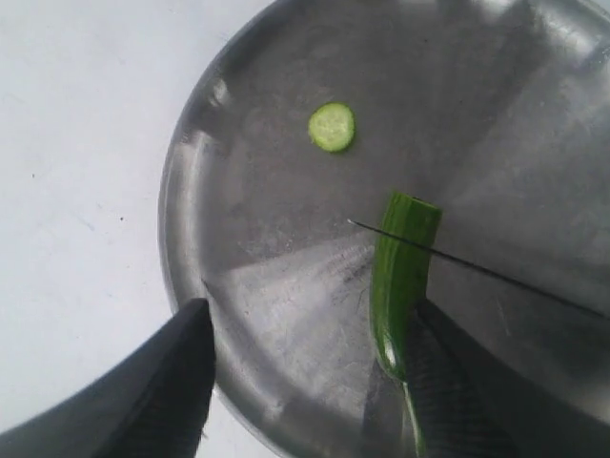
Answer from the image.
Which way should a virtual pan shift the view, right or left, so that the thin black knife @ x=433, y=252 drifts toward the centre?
right
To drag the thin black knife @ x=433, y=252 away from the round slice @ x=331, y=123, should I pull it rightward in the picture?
yes
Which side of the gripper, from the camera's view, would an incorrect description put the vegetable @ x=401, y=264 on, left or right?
left
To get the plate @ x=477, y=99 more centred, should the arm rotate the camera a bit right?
yes
